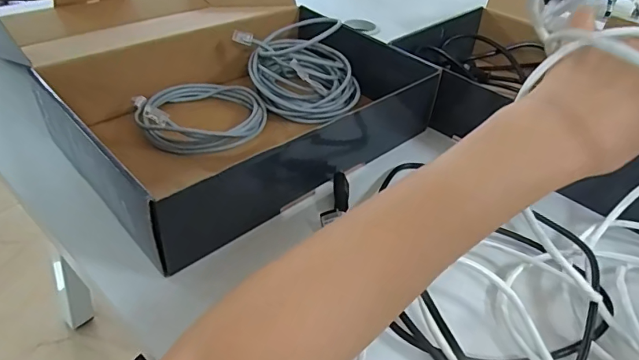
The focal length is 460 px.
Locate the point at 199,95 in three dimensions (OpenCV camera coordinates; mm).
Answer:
(-141, -100, 539)

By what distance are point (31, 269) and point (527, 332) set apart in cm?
133.6

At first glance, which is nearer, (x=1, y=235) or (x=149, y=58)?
(x=149, y=58)

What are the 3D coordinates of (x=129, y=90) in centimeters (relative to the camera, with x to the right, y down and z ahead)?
(-21.0, -10.0, 50.9)

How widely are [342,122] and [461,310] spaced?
0.23 metres

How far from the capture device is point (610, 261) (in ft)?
1.24

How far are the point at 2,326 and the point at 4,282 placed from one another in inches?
7.62

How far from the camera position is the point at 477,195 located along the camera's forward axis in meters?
0.23

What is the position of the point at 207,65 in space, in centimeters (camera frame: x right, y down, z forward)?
(-13.8, -14.3, 56.8)

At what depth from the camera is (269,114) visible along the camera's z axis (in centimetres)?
51.5

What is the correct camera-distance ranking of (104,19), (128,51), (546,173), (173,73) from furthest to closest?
(104,19) → (173,73) → (128,51) → (546,173)

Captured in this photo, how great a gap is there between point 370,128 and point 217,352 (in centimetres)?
33.3

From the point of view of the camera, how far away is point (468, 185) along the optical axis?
23.3 cm

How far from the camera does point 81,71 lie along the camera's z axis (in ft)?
1.49

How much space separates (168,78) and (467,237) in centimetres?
42.1

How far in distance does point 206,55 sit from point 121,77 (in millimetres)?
107

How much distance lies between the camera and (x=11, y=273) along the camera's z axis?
4.261 feet

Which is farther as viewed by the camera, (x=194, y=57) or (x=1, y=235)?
(x=1, y=235)

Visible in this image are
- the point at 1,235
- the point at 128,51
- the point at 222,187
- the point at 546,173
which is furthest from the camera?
the point at 1,235

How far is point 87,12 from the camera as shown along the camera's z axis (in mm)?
706

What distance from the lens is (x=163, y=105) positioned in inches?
20.72

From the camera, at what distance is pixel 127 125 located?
1.624ft

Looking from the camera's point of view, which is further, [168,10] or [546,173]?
[168,10]
